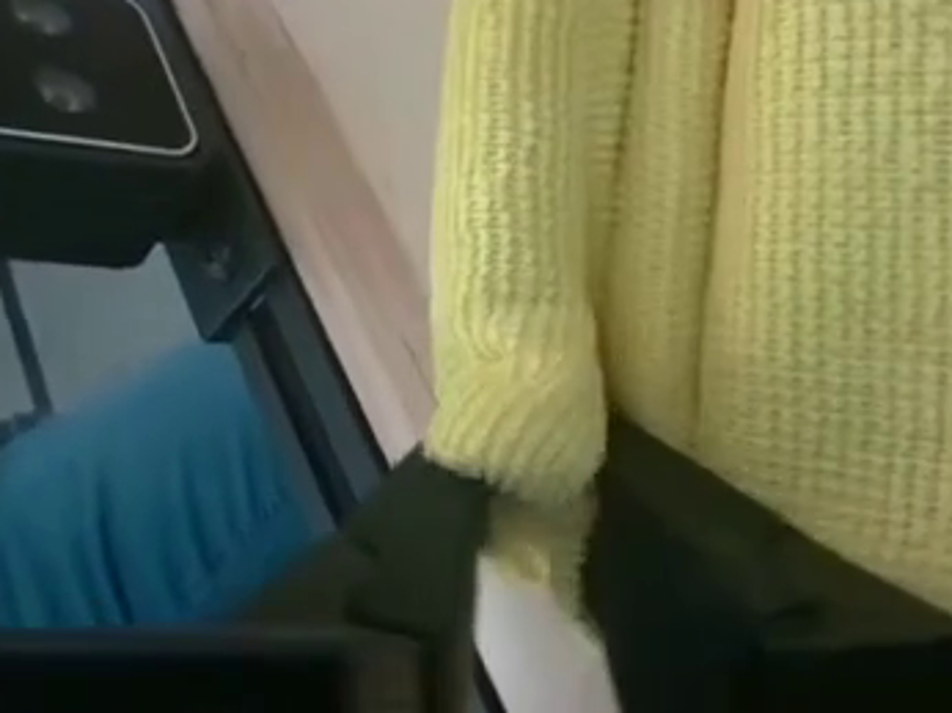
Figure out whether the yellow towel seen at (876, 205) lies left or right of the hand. Right
